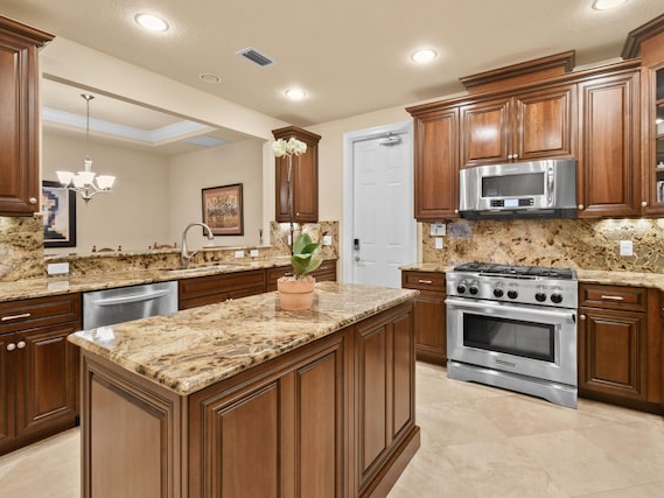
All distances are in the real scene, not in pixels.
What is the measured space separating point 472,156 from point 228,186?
402cm

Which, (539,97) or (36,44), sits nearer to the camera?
(36,44)

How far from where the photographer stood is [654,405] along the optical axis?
2.47m

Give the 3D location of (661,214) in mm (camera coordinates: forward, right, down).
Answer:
(2470, 2299, -244)

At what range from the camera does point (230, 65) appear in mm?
3211

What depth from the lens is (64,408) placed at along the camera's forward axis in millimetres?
2301

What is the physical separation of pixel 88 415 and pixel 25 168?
6.26 ft

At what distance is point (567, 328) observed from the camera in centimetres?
262

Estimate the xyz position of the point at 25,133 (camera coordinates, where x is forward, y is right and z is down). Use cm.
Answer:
(233, -195, -74)

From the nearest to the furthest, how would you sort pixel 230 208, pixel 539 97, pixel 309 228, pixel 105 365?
pixel 105 365, pixel 539 97, pixel 309 228, pixel 230 208

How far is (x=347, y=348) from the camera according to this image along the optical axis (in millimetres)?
1474

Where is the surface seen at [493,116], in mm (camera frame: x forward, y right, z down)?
(3193, 1443, -1190)

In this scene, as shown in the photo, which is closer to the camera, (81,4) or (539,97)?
(81,4)

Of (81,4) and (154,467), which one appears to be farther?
(81,4)

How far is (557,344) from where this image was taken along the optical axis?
8.74 ft

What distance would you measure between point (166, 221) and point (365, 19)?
18.5 ft

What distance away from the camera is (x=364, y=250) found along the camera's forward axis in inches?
178

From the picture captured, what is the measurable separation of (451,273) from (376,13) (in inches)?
81.9

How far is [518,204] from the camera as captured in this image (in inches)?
119

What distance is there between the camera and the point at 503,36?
2703mm

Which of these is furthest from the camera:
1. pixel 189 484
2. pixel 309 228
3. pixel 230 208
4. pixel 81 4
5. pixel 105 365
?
pixel 230 208

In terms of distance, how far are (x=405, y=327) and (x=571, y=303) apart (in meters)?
1.53

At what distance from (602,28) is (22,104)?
3996 mm
